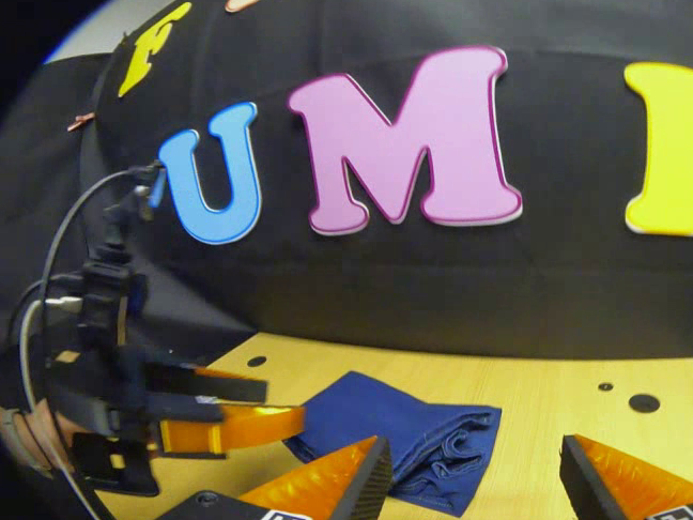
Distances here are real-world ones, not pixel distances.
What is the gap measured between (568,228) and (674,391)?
14.54 inches

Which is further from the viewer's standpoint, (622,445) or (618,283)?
(618,283)

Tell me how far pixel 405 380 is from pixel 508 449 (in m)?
0.256

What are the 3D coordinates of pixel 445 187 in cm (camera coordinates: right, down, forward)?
(14.4, -12.7, 49.4)

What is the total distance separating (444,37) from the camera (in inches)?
16.31

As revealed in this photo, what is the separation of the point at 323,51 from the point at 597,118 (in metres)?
0.477

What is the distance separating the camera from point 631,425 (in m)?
0.304

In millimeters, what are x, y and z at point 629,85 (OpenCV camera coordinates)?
(356, -306, 300)

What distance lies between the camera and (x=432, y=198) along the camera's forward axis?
0.510 meters

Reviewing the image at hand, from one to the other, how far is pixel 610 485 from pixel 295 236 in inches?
25.89

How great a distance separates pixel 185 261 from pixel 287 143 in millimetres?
518

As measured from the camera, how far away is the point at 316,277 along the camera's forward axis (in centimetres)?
70.2

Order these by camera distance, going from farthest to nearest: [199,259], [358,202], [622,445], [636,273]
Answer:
[199,259]
[358,202]
[636,273]
[622,445]

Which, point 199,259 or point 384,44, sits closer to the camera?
point 384,44

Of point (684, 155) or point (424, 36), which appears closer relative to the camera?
point (684, 155)

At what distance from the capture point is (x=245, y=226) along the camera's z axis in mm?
730

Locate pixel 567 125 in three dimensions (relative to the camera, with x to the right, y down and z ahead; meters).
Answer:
(0.286, -0.228, 0.373)

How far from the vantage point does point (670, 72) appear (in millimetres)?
251

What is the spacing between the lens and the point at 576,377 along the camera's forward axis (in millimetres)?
451

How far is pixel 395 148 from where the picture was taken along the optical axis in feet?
1.687

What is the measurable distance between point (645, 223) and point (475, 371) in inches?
16.50

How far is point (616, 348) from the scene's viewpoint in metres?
0.443

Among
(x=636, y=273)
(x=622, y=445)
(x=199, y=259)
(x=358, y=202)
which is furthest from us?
(x=199, y=259)
